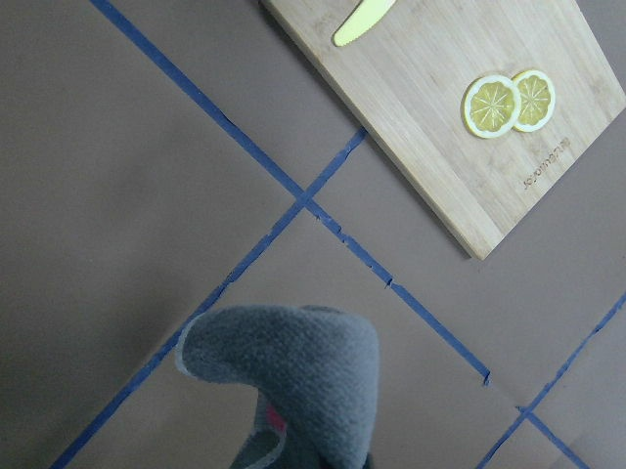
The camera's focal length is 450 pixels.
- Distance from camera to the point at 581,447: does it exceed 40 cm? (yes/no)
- Yes.
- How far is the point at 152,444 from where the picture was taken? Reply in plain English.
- The z-distance from the camera to the point at 152,444 is 42.3 cm.
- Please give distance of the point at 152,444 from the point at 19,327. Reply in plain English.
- A straight line from the point at 152,444 to the point at 19,327 would be 15.8 cm long.
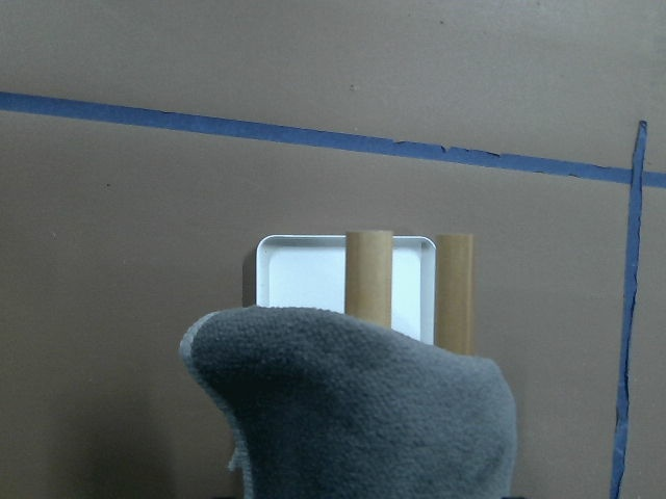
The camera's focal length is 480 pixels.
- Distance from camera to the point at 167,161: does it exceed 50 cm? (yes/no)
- No.
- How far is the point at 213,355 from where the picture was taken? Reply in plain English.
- The z-distance from the camera to the point at 213,355 is 14.6 cm.
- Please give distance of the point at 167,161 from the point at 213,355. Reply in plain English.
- A straight line from the point at 167,161 to the point at 213,355 would be 16.4 cm long.
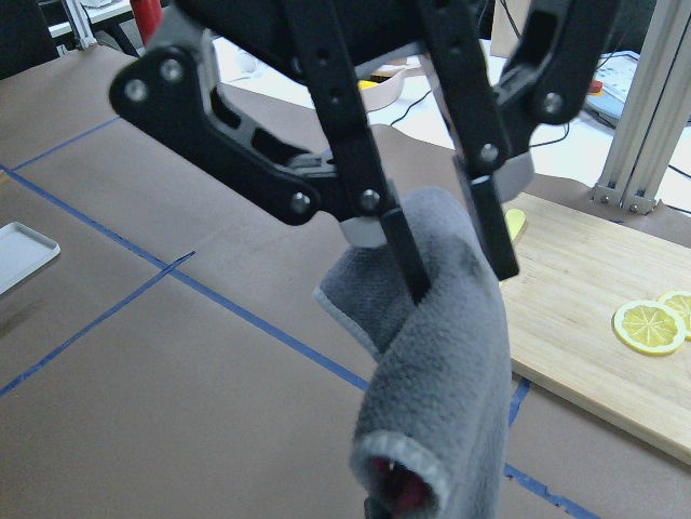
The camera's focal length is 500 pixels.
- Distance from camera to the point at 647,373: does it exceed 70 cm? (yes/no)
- No.
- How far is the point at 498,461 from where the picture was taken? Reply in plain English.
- The z-distance from the camera to the point at 498,461 is 17.8 cm.
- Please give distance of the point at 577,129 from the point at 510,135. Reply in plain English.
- A straight line from the point at 577,129 to the point at 510,135 would be 92.7 cm long.
